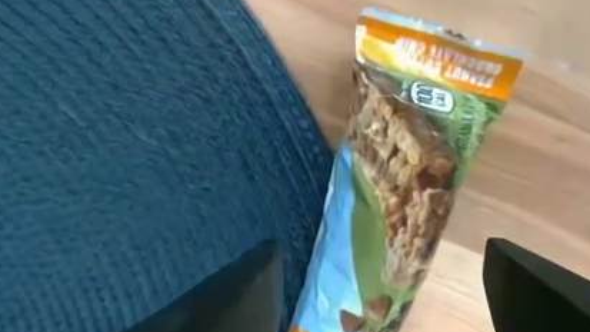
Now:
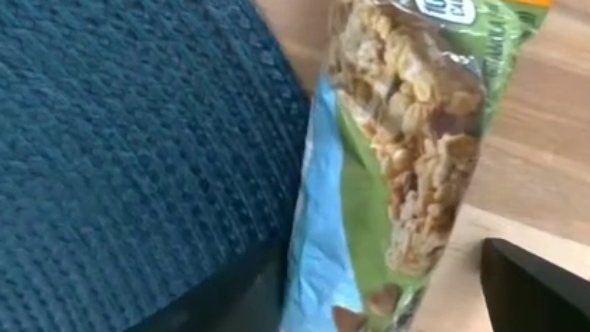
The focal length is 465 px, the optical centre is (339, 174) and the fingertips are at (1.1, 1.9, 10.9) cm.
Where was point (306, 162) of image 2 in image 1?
[327, 201]
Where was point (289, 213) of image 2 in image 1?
[311, 238]
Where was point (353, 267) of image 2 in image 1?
[357, 280]
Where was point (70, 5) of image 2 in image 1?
[167, 78]
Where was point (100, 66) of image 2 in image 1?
[183, 122]
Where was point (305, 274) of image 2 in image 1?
[320, 283]
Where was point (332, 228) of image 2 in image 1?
[343, 251]
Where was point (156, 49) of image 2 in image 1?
[224, 112]
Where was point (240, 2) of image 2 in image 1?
[287, 84]
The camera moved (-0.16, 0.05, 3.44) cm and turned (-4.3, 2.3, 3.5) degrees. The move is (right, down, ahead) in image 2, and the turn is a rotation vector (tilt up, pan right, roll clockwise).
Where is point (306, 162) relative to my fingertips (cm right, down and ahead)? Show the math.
Match in image 1: (327, 201)
Lens distortion: small
With the camera's turn undone = (327, 201) rotated by (4.3, -2.3, -3.5) degrees = (309, 167)
Shift in y = 167 - 162 = 5 px, too small to triangulate
Depth ≈ 9.4 cm
Right of the camera = (x - centre x) × depth / focal length = (306 - 339) × 9.4 / 465 = -0.7 cm
Down from the camera = (y - centre y) × depth / focal length = (162 - 174) × 9.4 / 465 = -0.2 cm
From the fingertips = (right, down, depth) - fingertips = (-0.7, -0.2, 9.4) - (1.1, 1.9, 10.9) = (-1.8, -2.1, -1.5) cm
Would the fingertips close on that exact spot? no
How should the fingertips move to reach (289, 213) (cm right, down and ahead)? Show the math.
Match in image 1: (311, 238)
Lens distortion: small
With the camera's turn undone = (311, 238) rotated by (4.3, -2.3, -3.5) degrees = (295, 205)
Shift in y = 205 - 213 = -8 px, too small to triangulate
Depth ≈ 10.8 cm
Right of the camera = (x - centre x) × depth / focal length = (289 - 339) × 10.8 / 465 = -1.2 cm
Down from the camera = (y - centre y) × depth / focal length = (213 - 174) × 10.8 / 465 = 0.9 cm
From the fingertips = (right, down, depth) - fingertips = (-1.2, 0.9, 10.8) - (1.1, 1.9, 10.9) = (-2.3, -1.0, -0.1) cm
Would the fingertips close on that exact spot? maybe
